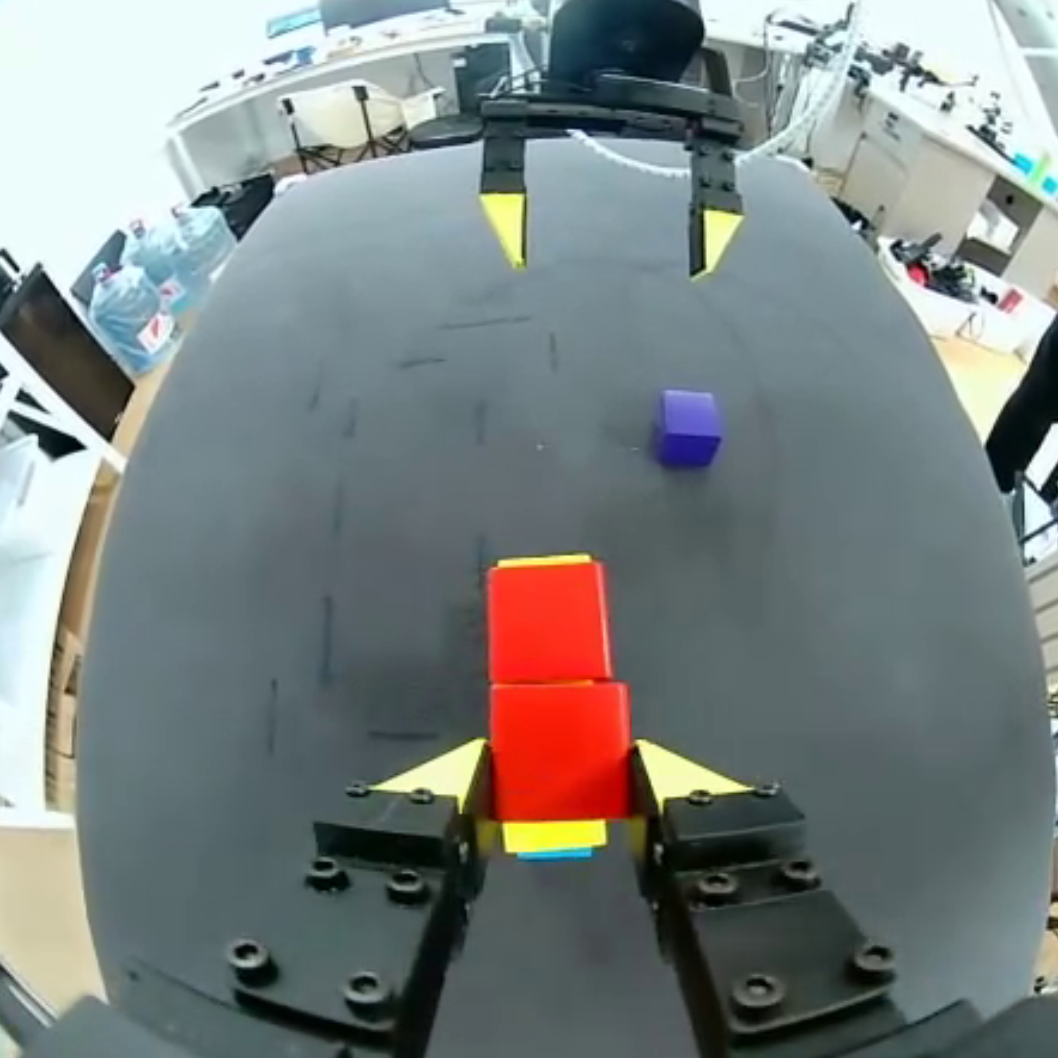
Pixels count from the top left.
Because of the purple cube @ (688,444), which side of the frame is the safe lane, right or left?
Left
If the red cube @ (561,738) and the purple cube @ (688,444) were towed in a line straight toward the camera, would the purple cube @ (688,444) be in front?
No
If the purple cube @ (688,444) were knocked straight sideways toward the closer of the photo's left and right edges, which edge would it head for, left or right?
Right
